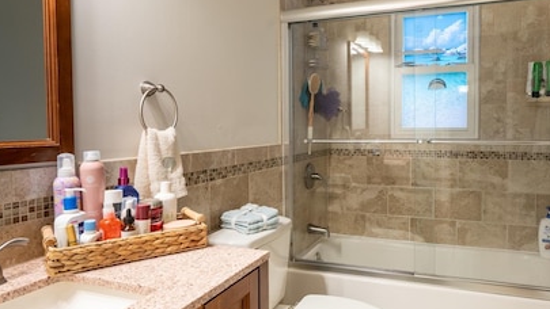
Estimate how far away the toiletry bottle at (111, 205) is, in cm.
104.0
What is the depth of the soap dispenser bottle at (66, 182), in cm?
96.8
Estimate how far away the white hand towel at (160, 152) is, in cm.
122.2
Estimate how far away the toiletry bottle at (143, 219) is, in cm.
105.2
